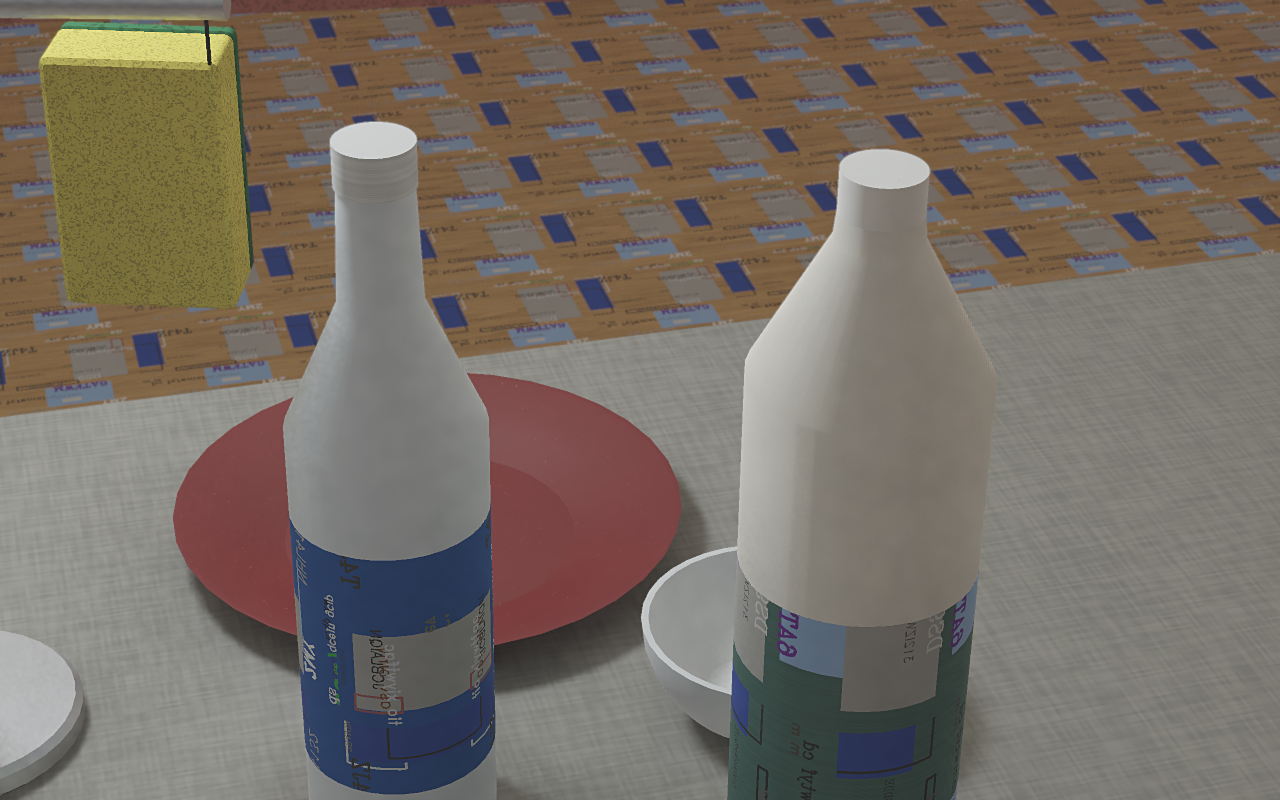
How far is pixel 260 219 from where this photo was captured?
10.865 feet

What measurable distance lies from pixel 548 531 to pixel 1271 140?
2565 mm

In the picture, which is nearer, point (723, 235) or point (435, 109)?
point (723, 235)

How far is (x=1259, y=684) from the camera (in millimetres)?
1117

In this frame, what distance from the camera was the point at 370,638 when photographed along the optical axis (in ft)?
3.104

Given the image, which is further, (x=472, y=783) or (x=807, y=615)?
(x=472, y=783)

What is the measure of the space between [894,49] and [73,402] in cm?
146.9

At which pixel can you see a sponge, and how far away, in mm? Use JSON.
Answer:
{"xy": [148, 164], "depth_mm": 932}

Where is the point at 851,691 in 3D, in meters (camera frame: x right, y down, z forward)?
(0.075, 0.104, 0.903)

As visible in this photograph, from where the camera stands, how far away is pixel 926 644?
0.899 m

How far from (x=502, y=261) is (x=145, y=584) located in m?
2.067

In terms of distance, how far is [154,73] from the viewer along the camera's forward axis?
913mm

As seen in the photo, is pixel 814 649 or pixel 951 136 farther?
pixel 951 136

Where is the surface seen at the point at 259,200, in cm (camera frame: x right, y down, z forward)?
(-50.3, -26.4, 335.9)

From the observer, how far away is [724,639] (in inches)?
44.13

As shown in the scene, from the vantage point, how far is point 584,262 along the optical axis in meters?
3.221

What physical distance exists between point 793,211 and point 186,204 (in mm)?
2446

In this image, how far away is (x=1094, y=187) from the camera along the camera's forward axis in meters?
3.424
